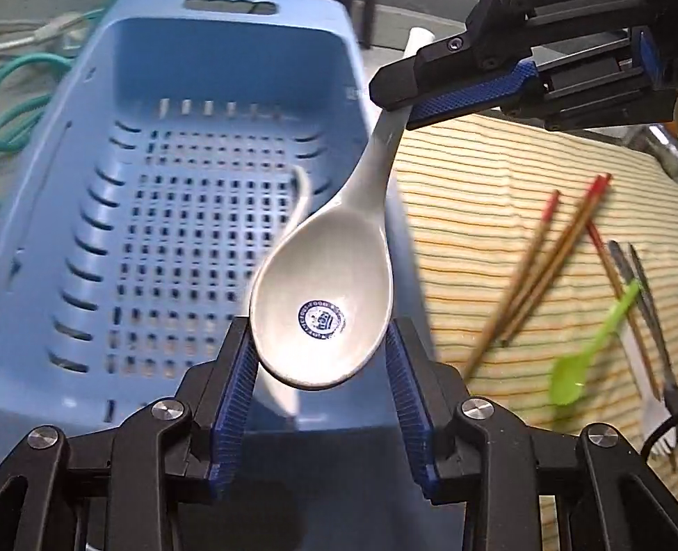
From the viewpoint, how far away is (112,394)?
0.18 m

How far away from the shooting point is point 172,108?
29.0 centimetres

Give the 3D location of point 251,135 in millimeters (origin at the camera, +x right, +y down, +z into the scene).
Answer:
(-64, -101, 295)

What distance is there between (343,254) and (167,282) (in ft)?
0.42

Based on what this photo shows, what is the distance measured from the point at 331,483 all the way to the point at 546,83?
0.544ft

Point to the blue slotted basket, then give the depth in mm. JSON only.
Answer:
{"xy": [38, 257], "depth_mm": 164}

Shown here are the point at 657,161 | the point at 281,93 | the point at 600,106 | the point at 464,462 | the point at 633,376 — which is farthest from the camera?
the point at 657,161

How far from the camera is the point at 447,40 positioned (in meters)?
0.13

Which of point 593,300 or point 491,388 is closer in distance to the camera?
point 491,388

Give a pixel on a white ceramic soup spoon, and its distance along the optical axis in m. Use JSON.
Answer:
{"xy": [326, 304], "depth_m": 0.130}

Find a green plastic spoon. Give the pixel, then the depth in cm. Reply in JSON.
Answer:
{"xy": [584, 353], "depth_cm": 21.8}

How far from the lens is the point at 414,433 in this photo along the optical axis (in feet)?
0.29

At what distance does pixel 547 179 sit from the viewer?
31.0cm

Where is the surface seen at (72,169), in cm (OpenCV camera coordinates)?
(-14.7, -5.4, 19.8)

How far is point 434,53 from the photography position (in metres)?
0.13

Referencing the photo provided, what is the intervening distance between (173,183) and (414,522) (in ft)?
0.78

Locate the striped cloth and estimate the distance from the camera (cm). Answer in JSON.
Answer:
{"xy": [469, 200], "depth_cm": 27.4}

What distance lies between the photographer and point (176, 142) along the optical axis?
27.6 cm

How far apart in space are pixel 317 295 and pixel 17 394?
0.378 feet

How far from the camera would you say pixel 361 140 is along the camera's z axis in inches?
8.64

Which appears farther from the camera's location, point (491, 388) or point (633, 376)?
point (633, 376)
